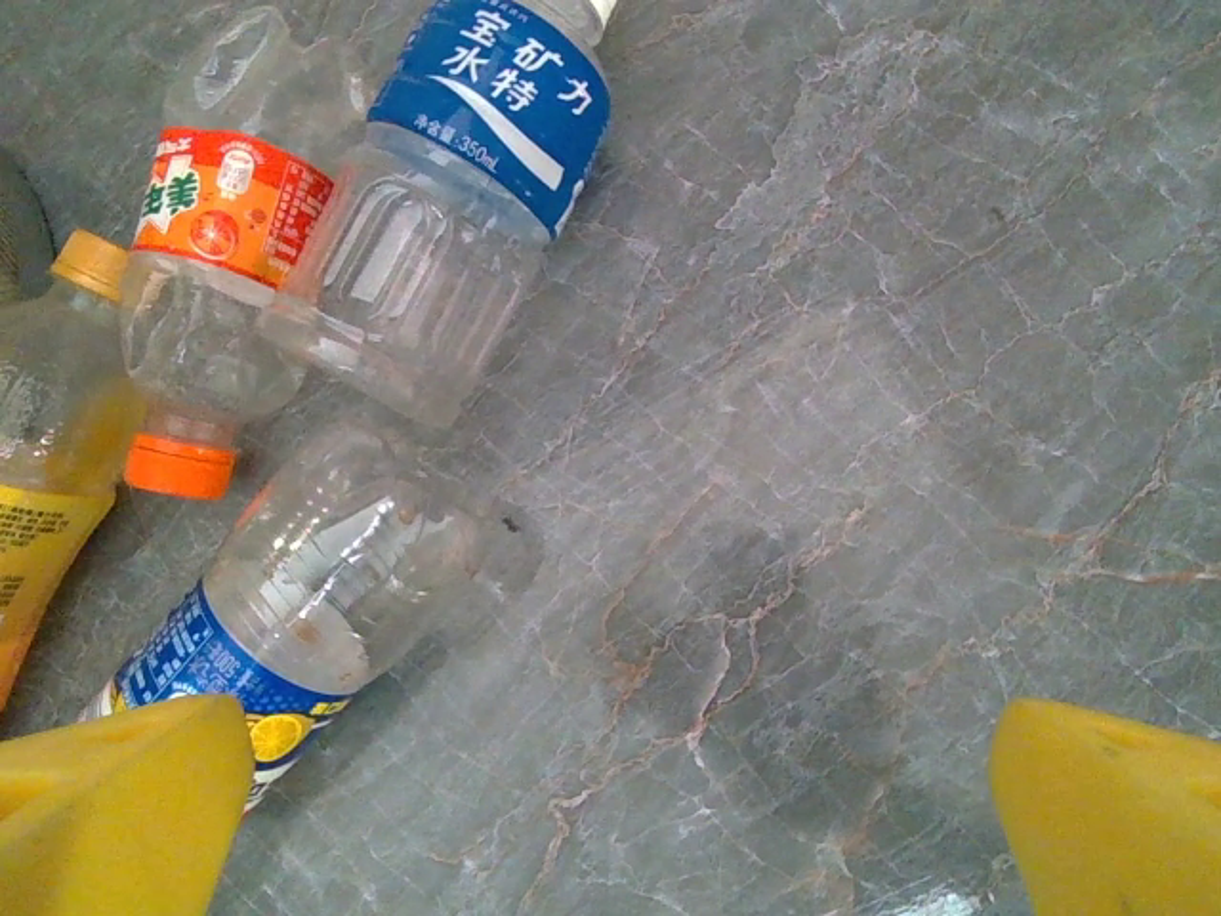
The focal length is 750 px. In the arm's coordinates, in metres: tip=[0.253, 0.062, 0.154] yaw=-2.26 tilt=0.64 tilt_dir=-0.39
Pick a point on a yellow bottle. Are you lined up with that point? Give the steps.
Yellow bottle: at (42, 449)
Where the gripper would land if lowered straight down: (719, 635)
Error right in the image ≈ -0.210 m
Error up in the image ≈ 0.058 m
Image right, in the arm's axes = (cos(yaw), sin(yaw)) = (cos(-2.26), sin(-2.26)) = (-0.636, -0.772)
Image up, in the arm's axes = (-sin(yaw), cos(yaw)) = (0.772, -0.636)
Move = error right × image right + error up × image up = -0.210 × (-0.636, -0.772) + 0.058 × (0.772, -0.636) = (0.178, 0.125) m
Target = tip + move = (0.253, 0.062) + (0.178, 0.125) = (0.431, 0.187) m
Length of the move = √(0.178² + 0.125²) = 0.218 m
Lined up (within 0.02 m)? 0.218 ≥ 0.02, so no
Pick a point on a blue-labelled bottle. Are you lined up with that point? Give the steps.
Blue-labelled bottle: at (477, 134)
Where the gripper would land if lowered straight down: (719, 635)
Error right in the image ≈ -0.060 m
Error up in the image ≈ 0.140 m
Image right, in the arm's axes = (cos(yaw), sin(yaw)) = (cos(-2.26), sin(-2.26)) = (-0.636, -0.772)
Image up, in the arm's axes = (-sin(yaw), cos(yaw)) = (0.772, -0.636)
Move = error right × image right + error up × image up = -0.060 × (-0.636, -0.772) + 0.140 × (0.772, -0.636) = (0.146, -0.043) m
Target = tip + move = (0.253, 0.062) + (0.146, -0.043) = (0.399, 0.019) m
Length of the move = √(0.146² + (-0.043)²) = 0.152 m
Lined up (within 0.02 m)? 0.152 ≥ 0.02, so no
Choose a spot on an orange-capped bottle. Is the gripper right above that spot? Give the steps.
Orange-capped bottle: at (203, 287)
Where the gripper would land if lowered straight down: (719, 635)
Error right in the image ≈ -0.147 m
Error up in the image ≈ 0.103 m
Image right, in the arm's axes = (cos(yaw), sin(yaw)) = (cos(-2.26), sin(-2.26)) = (-0.636, -0.772)
Image up, in the arm's axes = (-sin(yaw), cos(yaw)) = (0.772, -0.636)
Move = error right × image right + error up × image up = -0.147 × (-0.636, -0.772) + 0.103 × (0.772, -0.636) = (0.173, 0.048) m
Target = tip + move = (0.253, 0.062) + (0.173, 0.048) = (0.426, 0.110) m
Length of the move = √(0.173² + 0.048²) = 0.180 m
Lined up (within 0.02 m)? 0.180 ≥ 0.02, so no
